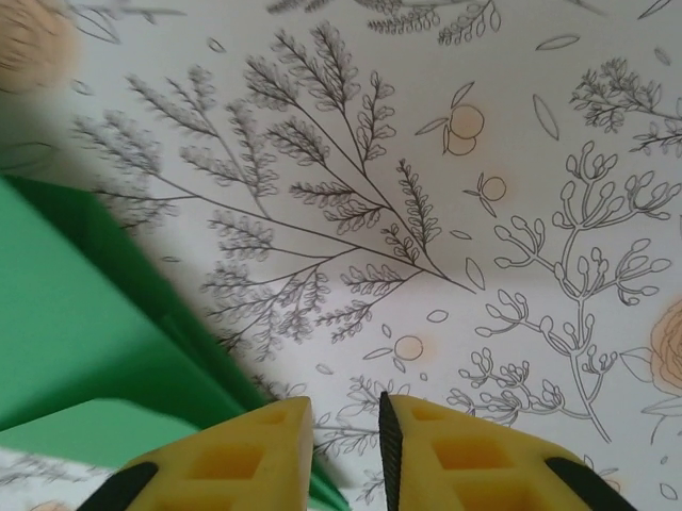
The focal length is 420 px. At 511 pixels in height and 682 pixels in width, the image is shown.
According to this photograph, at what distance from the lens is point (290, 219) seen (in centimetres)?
12.0

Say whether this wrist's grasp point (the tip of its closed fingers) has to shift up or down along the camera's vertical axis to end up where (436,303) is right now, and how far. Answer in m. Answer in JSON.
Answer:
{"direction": "up", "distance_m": 0.021}

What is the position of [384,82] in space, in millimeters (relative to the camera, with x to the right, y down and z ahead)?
(11, -46, 109)

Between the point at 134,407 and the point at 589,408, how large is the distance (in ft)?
0.476

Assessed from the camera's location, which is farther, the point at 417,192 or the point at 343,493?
the point at 343,493

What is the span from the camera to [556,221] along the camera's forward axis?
0.121 m

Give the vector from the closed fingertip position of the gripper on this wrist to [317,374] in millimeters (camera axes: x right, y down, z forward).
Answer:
(-10, 3, 41)

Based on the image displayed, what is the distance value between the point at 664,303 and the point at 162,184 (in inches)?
6.13

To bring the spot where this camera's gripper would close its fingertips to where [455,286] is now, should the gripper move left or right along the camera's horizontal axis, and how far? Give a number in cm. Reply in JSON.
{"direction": "right", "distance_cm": 3.3}

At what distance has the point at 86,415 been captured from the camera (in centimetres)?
12.1

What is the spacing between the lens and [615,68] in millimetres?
109

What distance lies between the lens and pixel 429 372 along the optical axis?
13.5cm

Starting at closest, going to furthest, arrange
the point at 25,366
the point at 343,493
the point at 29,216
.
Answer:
the point at 29,216, the point at 25,366, the point at 343,493

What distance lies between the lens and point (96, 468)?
0.144m

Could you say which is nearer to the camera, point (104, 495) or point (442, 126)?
point (104, 495)

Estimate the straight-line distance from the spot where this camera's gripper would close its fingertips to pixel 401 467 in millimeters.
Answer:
27

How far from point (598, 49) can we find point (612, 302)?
0.242ft

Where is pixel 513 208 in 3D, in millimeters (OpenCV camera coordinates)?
(49, -14, 119)

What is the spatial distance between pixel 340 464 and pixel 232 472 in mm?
86

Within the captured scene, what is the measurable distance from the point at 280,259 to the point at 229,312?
0.078ft

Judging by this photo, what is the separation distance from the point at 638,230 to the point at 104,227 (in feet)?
0.513

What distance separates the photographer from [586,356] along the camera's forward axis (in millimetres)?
134

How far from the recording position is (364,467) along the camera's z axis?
14.6cm

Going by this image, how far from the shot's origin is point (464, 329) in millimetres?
130

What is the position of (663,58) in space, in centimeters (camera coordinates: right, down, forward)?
(8.4, -5.2, 10.8)

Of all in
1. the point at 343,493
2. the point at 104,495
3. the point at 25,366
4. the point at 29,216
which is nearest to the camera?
the point at 104,495

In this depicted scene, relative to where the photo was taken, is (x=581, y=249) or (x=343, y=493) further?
(x=343, y=493)
